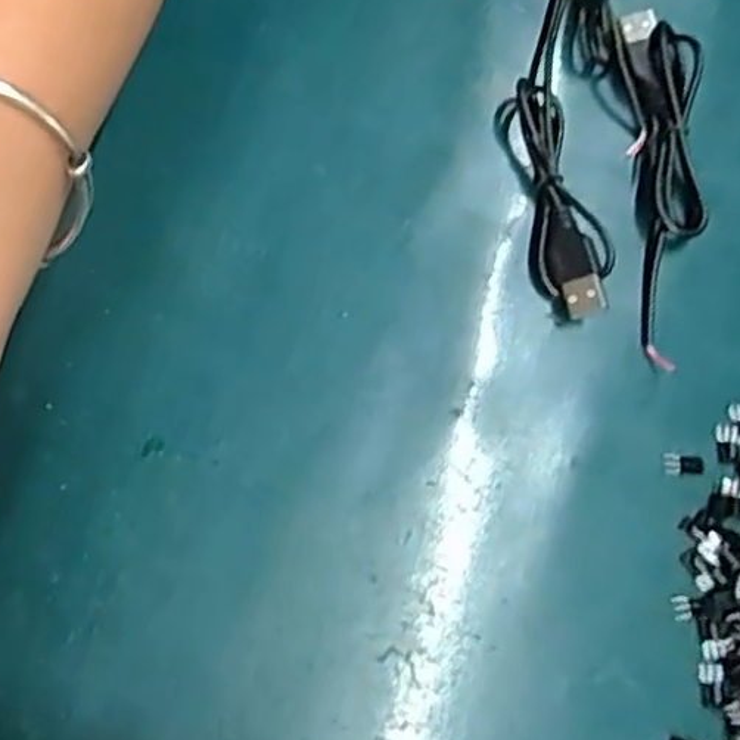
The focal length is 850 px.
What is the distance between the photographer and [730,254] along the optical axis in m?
0.32

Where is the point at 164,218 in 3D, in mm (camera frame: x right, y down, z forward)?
(-74, -54, 292)

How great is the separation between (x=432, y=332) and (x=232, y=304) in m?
0.07

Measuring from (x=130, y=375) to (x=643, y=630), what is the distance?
0.589 ft

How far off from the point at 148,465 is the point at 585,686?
0.15 meters

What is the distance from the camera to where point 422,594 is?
285mm

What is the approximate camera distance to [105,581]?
0.27 metres

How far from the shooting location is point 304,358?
29.1 cm

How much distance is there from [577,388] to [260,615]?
0.13m

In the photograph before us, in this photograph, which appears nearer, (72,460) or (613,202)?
(72,460)

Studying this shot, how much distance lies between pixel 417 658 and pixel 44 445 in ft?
0.44

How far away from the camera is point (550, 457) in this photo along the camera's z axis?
0.30m

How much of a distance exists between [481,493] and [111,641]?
0.12 meters

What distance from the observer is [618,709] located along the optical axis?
0.29 meters

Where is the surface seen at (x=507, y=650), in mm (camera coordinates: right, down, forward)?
(40, 83, 287)

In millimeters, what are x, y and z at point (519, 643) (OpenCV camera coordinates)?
(43, 81, 288)

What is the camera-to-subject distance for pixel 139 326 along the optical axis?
285 millimetres

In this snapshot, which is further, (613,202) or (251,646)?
(613,202)

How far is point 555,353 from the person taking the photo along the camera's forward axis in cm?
30.4

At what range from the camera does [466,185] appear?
1.015 ft
